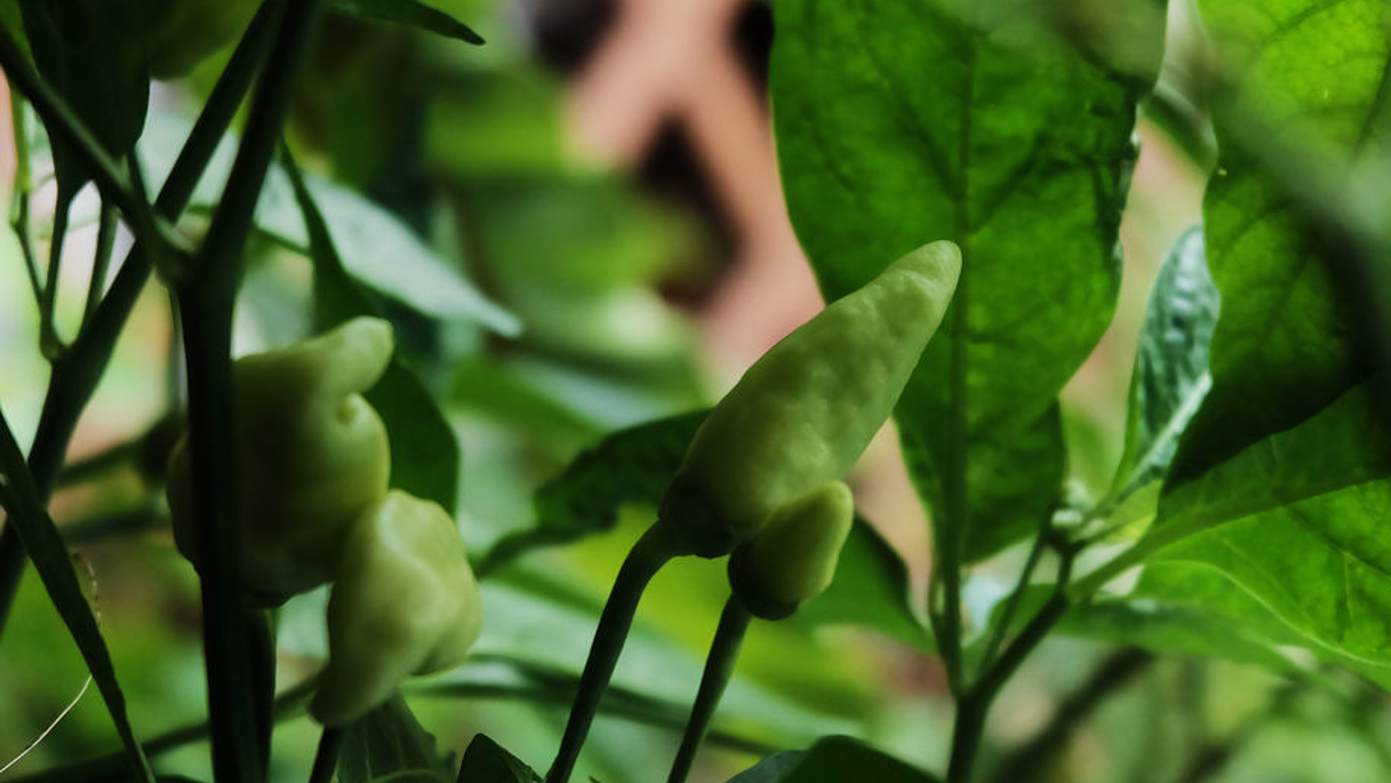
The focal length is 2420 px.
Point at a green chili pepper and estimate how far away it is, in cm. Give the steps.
Location: (809, 403)
Edge pixels: (681, 535), (958, 247)
Size in pixels = √((958 − 681)² + (535 − 247)²) = 400 px
Actual size ≈ 4.3 cm
Depth = focal length × actual size ÷ size in pixels = 2420 × 4.3 ÷ 400 = 26.0 cm
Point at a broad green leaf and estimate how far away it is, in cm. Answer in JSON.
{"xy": [976, 175], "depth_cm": 29.9}
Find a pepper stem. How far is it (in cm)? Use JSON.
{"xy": [604, 656], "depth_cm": 25.8}
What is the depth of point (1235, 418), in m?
0.29
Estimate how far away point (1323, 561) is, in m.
0.30
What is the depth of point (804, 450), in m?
0.26
